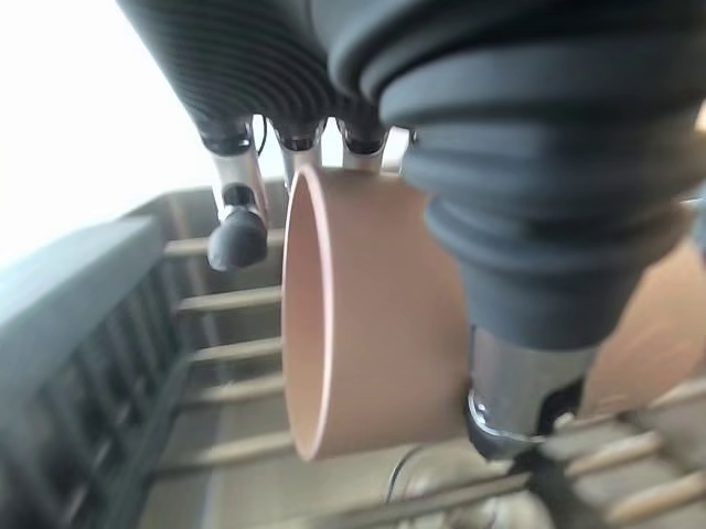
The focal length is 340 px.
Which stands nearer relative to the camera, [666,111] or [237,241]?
[666,111]

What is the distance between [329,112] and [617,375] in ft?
0.352

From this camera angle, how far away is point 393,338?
8.3 cm

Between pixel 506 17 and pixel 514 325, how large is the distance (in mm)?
43

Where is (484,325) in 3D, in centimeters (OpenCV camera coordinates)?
(2.3, 0.7, 6.2)

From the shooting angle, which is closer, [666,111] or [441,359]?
[666,111]

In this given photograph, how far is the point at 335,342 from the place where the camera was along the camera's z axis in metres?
0.079

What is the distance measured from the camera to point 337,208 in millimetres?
86

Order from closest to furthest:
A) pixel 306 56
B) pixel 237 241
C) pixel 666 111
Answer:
pixel 666 111 → pixel 306 56 → pixel 237 241

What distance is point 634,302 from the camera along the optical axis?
9.3 cm

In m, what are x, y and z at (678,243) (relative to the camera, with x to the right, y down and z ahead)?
(0.050, -0.006, 0.054)

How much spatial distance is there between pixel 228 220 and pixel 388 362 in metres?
0.074

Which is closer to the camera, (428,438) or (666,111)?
(666,111)

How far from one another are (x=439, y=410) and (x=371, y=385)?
0.020 m

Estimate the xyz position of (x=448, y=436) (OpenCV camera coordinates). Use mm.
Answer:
(24, 41, 94)

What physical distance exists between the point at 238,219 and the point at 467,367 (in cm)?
8.5

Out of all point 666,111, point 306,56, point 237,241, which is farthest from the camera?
point 237,241

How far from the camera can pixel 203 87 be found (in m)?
0.081

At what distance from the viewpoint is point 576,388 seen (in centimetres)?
7.0

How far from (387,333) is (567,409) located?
41 millimetres

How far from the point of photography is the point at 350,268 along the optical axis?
81 mm

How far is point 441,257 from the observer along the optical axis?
3.42 inches

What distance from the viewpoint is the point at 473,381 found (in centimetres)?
8.1
